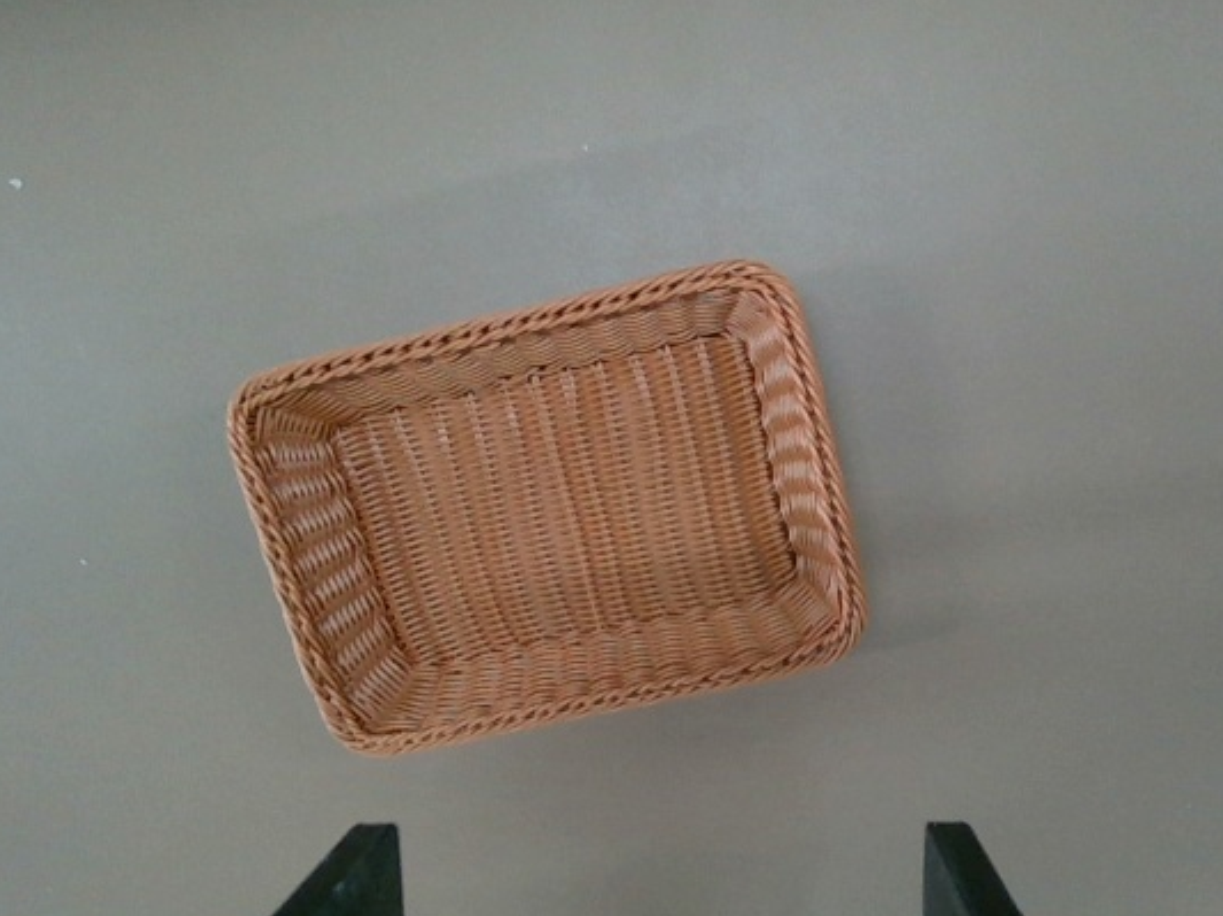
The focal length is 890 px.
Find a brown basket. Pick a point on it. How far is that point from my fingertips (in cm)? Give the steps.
Where the fingertips would meet: pixel (665, 842), depth ≈ 16.4 cm
Brown basket: pixel (563, 508), depth ≈ 58.3 cm
Forward = object depth − fingertip depth = 58.3 − 16.4 = 41.9 cm
Right of the fingertips ≈ -9.3 cm
Down from the fingertips ≈ -6.1 cm
Total distance = √(forward² + right² + down²) = √(41.9² + (-9.3)² + (-6.1)²) = 43.4 cm
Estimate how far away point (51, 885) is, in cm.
63.6
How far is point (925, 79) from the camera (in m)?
0.537
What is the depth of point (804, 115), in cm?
54.2
